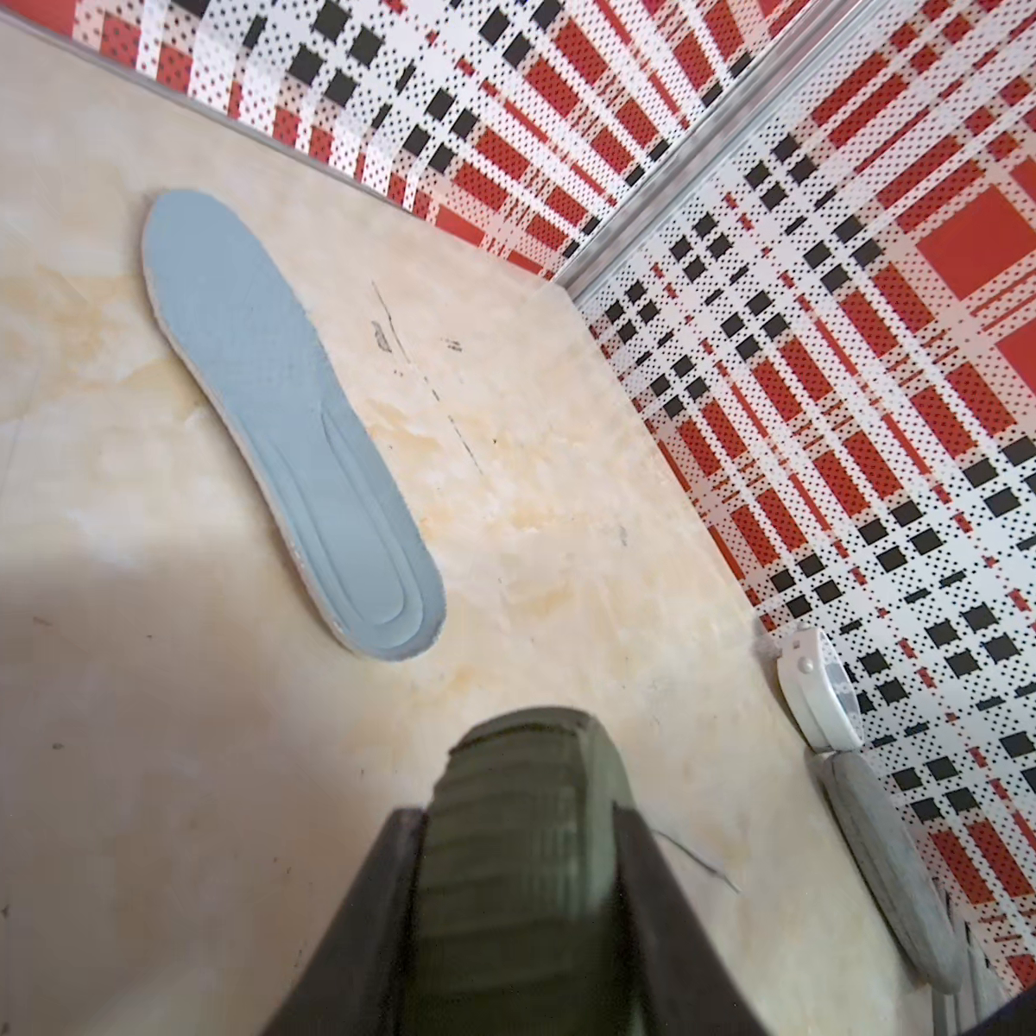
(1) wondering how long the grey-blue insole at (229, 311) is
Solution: 0.232 m
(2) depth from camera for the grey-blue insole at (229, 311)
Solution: 0.268 m
